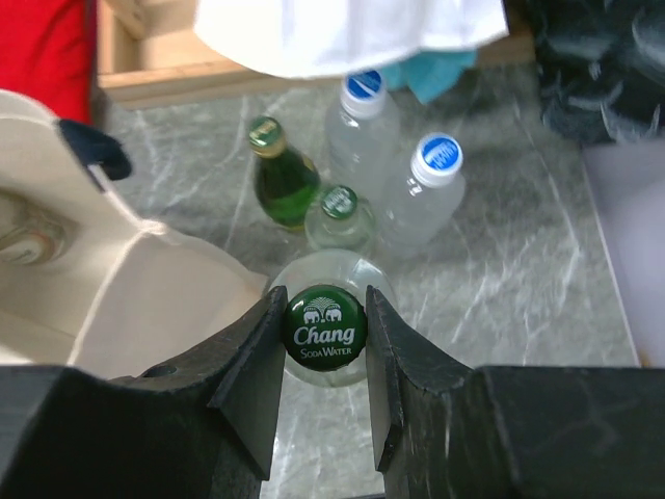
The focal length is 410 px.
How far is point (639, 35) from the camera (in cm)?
26.9
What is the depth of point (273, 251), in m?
0.47
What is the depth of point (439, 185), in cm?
28.1
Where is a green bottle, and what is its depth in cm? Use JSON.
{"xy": [287, 181], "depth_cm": 34.8}
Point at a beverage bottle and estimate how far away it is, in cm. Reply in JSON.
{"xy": [426, 186], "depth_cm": 28.7}
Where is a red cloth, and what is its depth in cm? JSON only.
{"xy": [47, 35], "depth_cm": 47.3}
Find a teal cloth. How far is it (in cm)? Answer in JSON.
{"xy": [428, 73], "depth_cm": 26.5}
